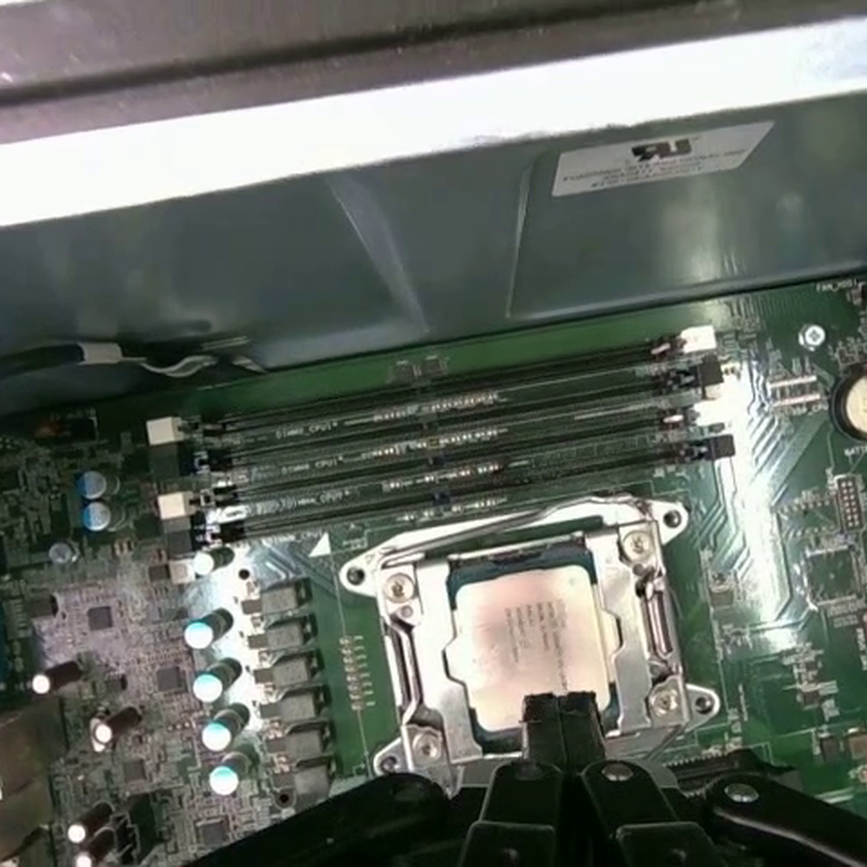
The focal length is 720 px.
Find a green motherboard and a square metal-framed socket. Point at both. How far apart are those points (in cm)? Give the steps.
Green motherboard: at (833, 577), depth: about 21.8 cm
Square metal-framed socket: at (504, 609), depth: about 20.5 cm
Gap in the image plane: about 10.0 cm
Depth gap = 21.8 - 20.5 = 1.3 cm
Distance = sqrt(gap in the image plane^2 + depth gap^2) = sqrt(10.0^2 + 1.3^2) = 10.1 cm
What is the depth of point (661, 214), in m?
0.13
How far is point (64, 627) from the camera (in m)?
0.21
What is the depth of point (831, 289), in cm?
21.9
